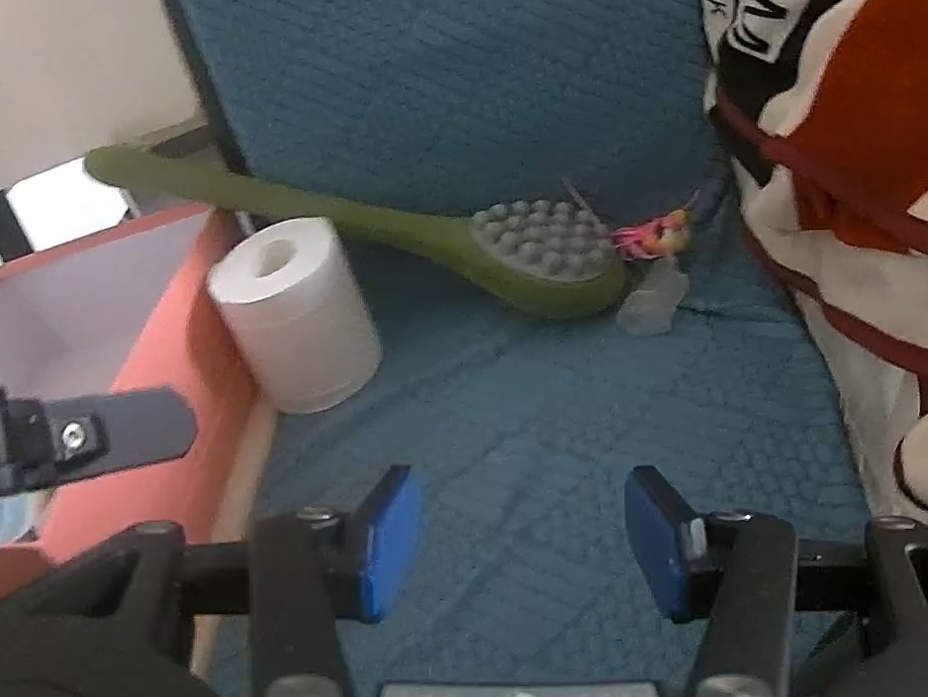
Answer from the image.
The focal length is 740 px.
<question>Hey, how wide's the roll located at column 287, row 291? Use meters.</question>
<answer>0.092 meters</answer>
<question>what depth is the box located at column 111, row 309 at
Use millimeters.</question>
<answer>616 millimeters</answer>
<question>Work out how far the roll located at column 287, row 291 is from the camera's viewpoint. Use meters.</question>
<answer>0.447 meters</answer>
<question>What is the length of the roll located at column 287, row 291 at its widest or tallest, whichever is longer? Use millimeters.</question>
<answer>135 millimeters</answer>
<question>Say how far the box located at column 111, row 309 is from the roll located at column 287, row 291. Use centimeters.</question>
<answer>29.2 centimeters</answer>
